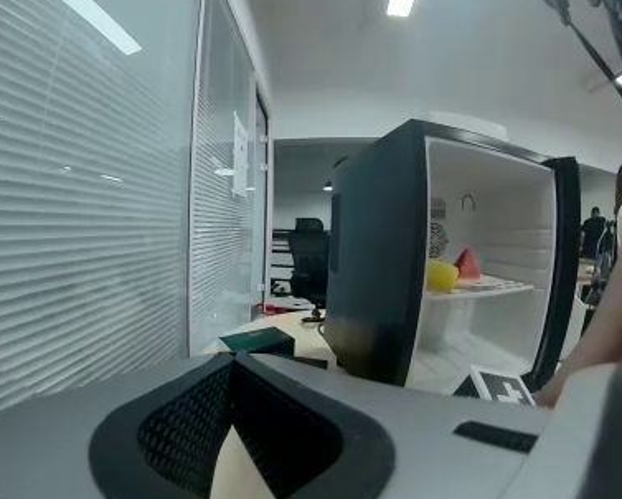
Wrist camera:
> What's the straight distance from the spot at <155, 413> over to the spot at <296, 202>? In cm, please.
approximately 350.5 cm
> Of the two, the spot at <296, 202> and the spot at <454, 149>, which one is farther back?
the spot at <296, 202>
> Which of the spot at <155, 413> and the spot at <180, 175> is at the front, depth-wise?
the spot at <155, 413>
